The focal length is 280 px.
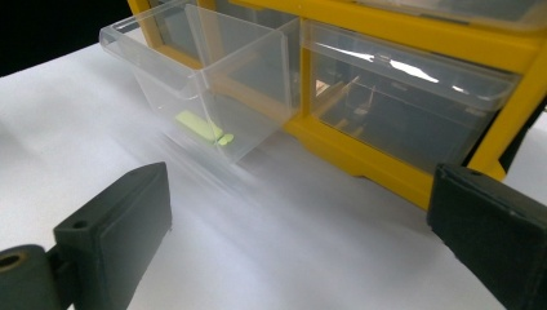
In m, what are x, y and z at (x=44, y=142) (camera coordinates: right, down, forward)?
(-0.229, -0.013, 0.279)

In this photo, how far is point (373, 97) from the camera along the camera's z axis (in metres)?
0.183

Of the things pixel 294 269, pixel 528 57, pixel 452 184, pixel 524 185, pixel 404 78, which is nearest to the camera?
pixel 452 184

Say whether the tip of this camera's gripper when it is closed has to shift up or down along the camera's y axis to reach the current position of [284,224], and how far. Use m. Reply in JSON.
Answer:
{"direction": "down", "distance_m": 0.040}

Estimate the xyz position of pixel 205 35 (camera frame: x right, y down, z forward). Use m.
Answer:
(-0.058, -0.105, 0.244)

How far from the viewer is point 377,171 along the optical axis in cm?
19.5

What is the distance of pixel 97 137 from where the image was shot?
279mm

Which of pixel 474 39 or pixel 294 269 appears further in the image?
pixel 294 269

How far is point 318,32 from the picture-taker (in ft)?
0.567

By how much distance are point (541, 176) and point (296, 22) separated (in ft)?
0.690

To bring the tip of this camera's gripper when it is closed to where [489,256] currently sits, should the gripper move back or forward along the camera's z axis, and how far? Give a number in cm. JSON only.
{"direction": "back", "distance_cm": 4.1}

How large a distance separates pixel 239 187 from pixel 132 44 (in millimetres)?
124

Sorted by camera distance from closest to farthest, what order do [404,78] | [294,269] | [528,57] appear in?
[528,57] → [404,78] → [294,269]

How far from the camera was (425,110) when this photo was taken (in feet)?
0.529

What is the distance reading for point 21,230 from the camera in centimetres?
20.9

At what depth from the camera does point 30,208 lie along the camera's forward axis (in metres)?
0.222

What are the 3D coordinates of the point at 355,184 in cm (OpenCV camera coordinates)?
(6.4, 2.2, 21.4)

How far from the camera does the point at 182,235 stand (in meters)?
0.196

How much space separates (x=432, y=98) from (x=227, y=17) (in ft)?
0.502

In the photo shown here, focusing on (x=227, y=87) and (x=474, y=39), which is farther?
(x=227, y=87)

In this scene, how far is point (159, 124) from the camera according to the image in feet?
0.936

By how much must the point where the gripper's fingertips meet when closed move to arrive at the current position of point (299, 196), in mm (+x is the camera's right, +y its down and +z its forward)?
(12, 23, 98)

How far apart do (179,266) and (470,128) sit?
189mm

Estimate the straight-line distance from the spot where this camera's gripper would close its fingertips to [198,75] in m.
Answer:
0.077

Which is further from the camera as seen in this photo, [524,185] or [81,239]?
[524,185]

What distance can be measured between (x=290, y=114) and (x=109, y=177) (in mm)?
165

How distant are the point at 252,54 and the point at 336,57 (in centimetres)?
5.0
